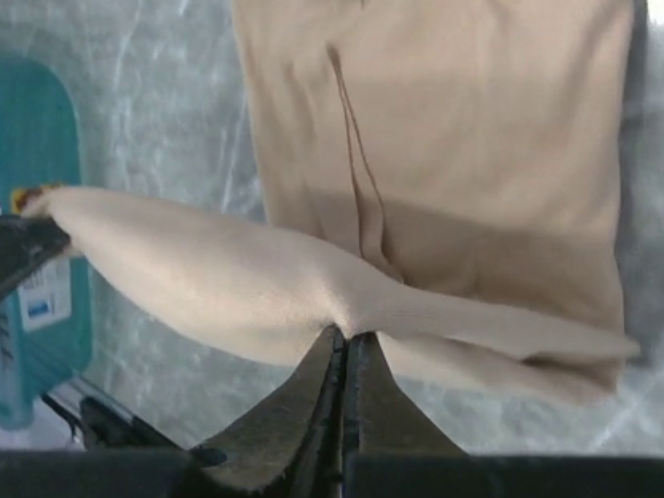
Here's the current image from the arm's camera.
### Estimate the camera's range to point 240,289.
[1] 32 centimetres [2] 11 centimetres [3] 19 centimetres [4] 6 centimetres
[3]

### I wonder if point 481,395 is further away from the camera than point 224,441.
[1] Yes [2] No
[1]

### Give me the direct distance from point 481,395 to point 583,270.
[1] 4 centimetres [2] 6 centimetres [3] 17 centimetres [4] 10 centimetres
[4]

### More than 30 centimetres between the camera and point 147,55?
[1] Yes [2] No
[1]

